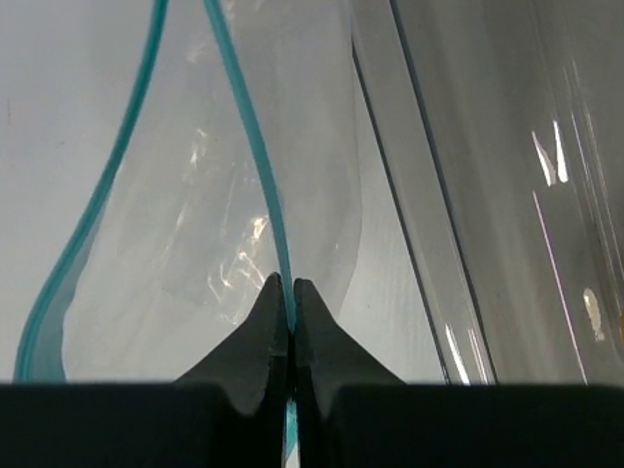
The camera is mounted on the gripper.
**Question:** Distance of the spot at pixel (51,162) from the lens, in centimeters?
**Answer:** About 34.0 cm

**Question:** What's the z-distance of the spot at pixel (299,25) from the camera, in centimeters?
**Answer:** About 25.9 cm

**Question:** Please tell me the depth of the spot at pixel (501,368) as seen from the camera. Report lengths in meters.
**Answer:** About 0.274 m

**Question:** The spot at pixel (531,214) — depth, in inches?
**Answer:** About 9.8 in

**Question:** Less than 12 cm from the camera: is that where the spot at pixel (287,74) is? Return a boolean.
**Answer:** False

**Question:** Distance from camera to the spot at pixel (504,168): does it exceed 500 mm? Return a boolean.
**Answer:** False

